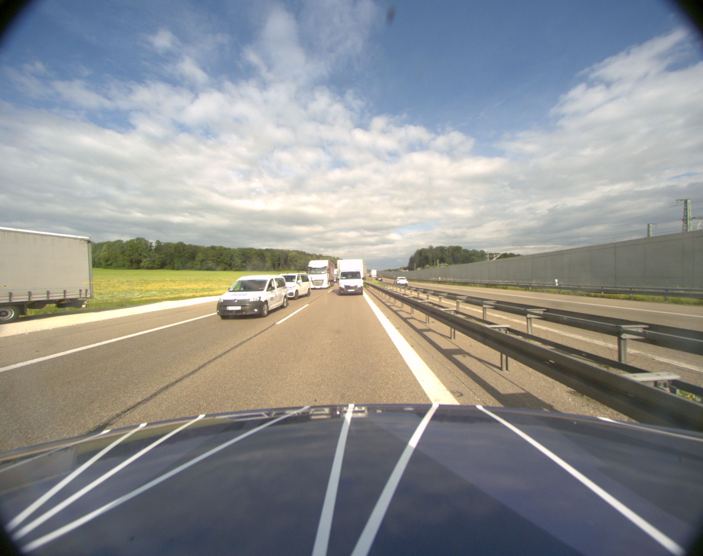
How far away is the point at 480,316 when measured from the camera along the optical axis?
10.1m

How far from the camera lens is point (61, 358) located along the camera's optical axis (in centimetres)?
568

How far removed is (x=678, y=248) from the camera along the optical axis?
19008mm

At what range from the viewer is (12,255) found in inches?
418

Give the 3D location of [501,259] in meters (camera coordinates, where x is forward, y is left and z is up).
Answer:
(40.40, -24.30, 3.05)

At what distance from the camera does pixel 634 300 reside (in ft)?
57.5

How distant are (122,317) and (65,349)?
7.03m

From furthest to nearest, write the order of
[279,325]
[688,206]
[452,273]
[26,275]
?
[452,273] → [688,206] → [26,275] → [279,325]

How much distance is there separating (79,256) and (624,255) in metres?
40.2

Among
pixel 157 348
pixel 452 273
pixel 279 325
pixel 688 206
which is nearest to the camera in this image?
pixel 157 348

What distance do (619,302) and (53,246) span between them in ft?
106

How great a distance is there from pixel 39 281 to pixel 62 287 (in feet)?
2.74

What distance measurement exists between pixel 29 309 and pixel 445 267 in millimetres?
62358

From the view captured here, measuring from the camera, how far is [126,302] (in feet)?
85.8

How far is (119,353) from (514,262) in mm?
43629

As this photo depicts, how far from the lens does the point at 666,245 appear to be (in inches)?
778

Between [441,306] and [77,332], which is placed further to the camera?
[441,306]

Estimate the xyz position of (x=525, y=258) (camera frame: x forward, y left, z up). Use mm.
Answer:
(35005, -24523, 2808)

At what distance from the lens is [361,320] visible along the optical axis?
9.39m

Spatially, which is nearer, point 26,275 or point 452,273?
point 26,275

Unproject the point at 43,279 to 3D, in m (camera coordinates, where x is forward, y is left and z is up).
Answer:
(11.44, 14.17, -0.09)

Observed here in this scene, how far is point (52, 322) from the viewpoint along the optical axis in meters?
11.5
